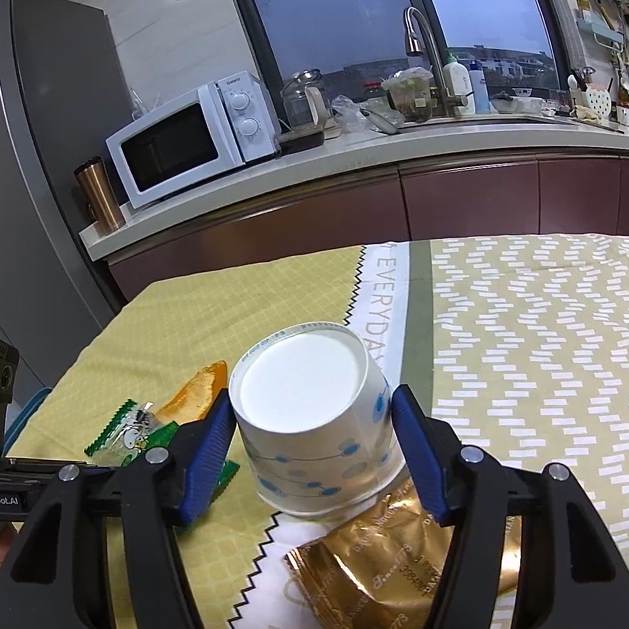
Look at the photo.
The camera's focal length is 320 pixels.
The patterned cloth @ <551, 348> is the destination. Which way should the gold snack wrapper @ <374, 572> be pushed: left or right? right
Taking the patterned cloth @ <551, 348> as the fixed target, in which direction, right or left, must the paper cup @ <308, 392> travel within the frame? right
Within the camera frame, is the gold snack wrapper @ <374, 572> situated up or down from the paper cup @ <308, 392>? down
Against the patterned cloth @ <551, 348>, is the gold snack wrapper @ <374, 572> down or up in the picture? down
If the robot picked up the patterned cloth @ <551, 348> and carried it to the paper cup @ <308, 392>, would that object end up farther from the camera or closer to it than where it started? closer
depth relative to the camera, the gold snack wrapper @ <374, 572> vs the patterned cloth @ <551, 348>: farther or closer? closer
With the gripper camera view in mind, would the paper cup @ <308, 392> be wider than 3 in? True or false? false
